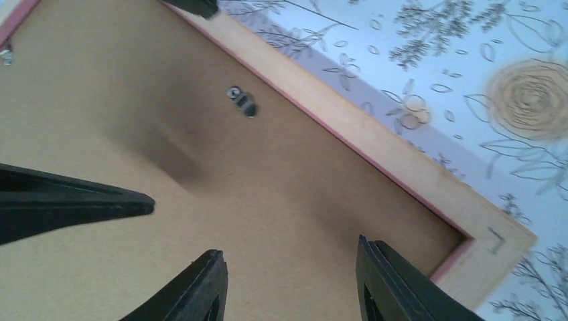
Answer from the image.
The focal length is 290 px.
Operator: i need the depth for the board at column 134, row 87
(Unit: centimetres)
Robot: 18 cm
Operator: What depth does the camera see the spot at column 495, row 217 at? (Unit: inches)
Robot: 4 in
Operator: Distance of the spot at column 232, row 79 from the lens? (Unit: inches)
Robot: 6 in
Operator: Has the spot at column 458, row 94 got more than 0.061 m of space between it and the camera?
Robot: yes
